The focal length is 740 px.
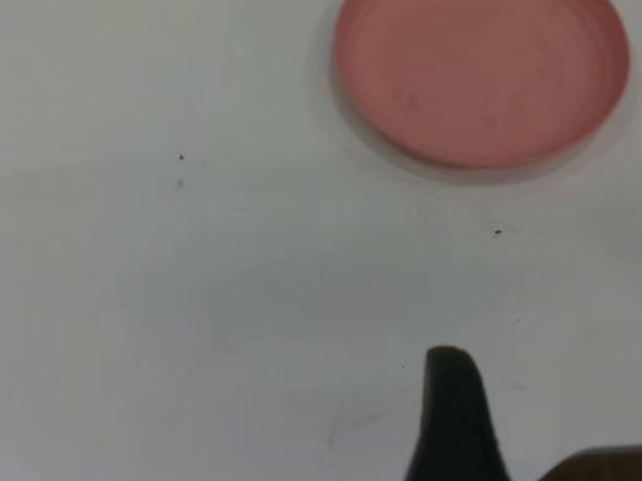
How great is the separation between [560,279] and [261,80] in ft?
0.766

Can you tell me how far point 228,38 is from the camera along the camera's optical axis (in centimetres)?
51.2

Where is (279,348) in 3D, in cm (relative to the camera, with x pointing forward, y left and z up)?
(44.4, 2.5, -6.4)

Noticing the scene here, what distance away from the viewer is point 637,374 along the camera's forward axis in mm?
443

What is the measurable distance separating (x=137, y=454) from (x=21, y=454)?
0.206ft

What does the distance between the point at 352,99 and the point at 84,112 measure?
17.5 cm

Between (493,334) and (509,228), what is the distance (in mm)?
70

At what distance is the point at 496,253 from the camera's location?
18.34 inches

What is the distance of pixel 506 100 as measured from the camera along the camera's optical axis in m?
0.485

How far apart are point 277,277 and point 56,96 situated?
19.1cm

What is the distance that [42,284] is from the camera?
0.453 m

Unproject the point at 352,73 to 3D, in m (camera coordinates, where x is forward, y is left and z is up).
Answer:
(0.487, -0.021, 0.110)

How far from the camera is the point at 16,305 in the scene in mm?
448

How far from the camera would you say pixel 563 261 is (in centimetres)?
46.5

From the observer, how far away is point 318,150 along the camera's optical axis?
0.486 meters

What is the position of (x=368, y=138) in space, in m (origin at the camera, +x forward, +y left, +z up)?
(0.487, -0.031, 0.067)

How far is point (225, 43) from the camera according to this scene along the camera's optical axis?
511 millimetres

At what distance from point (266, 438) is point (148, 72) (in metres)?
0.253
